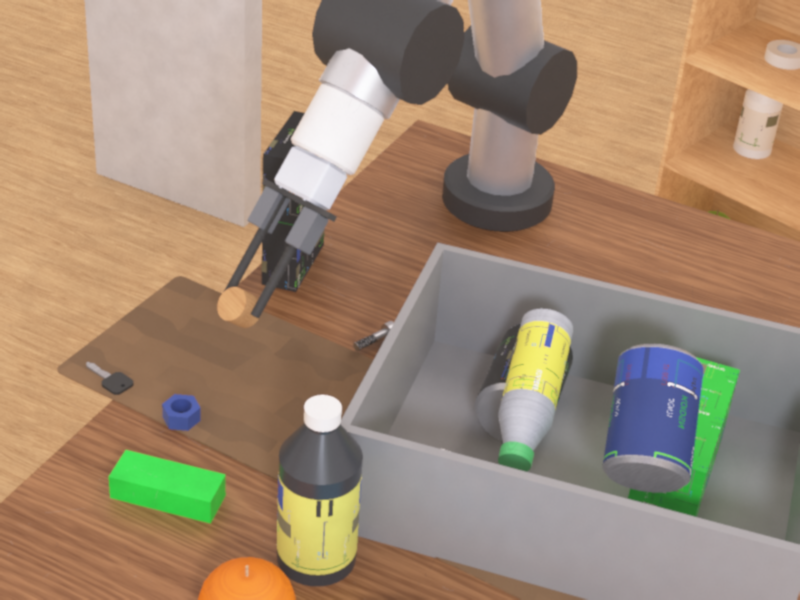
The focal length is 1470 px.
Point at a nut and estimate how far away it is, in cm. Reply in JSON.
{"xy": [181, 406], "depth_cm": 142.7}
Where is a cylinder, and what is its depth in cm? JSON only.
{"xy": [237, 307], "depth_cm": 141.6}
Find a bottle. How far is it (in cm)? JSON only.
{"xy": [318, 497], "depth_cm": 120.3}
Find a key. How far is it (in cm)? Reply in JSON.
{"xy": [112, 380], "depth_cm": 145.7}
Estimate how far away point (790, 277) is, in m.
1.684
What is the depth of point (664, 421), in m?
1.226
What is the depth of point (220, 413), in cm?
143.4
